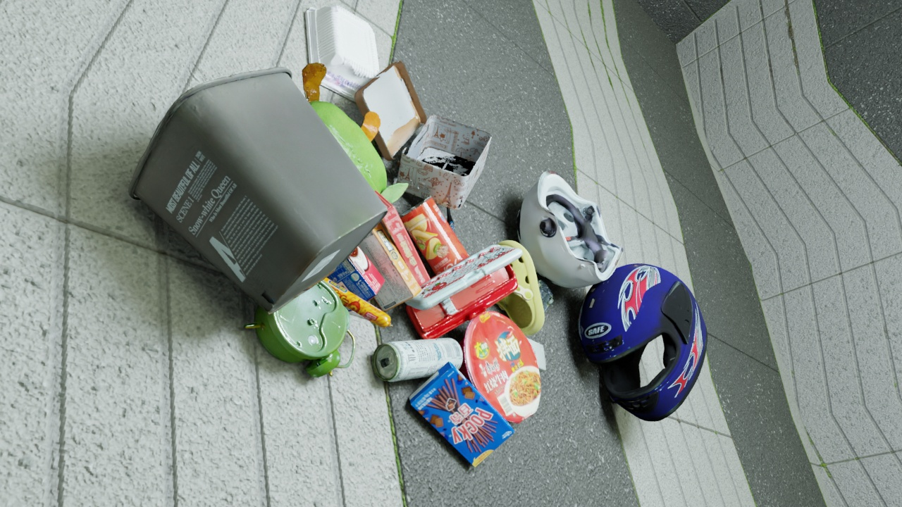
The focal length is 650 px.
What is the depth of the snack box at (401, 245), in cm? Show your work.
Edge pixels: (377, 194), (423, 285)
True size ≈ 15.8 cm
Size in the image = √((423 - 377)² + (285 - 194)²) = 102 px
Distance = focal length × true size / size in the image = 650 × 15.8 / 102 = 100.7 cm
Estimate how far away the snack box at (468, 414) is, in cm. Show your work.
Edge pixels: (427, 380), (495, 450)
True size ≈ 14.9 cm
Size in the image = √((495 - 427)² + (450 - 380)²) = 98 px
Distance = focal length × true size / size in the image = 650 × 14.9 / 98 = 98.8 cm
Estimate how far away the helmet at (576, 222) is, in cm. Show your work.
Edge pixels: (543, 172), (604, 281)
True size ≈ 26.8 cm
Size in the image = √((604 - 543)² + (281 - 172)²) = 125 px
Distance = focal length × true size / size in the image = 650 × 26.8 / 125 = 139.4 cm
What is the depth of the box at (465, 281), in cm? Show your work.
Edge pixels: (411, 319), (522, 253)
True size ≈ 21.0 cm
Size in the image = √((522 - 411)² + (319 - 253)²) = 129 px
Distance = focal length × true size / size in the image = 650 × 21.0 / 129 = 105.8 cm
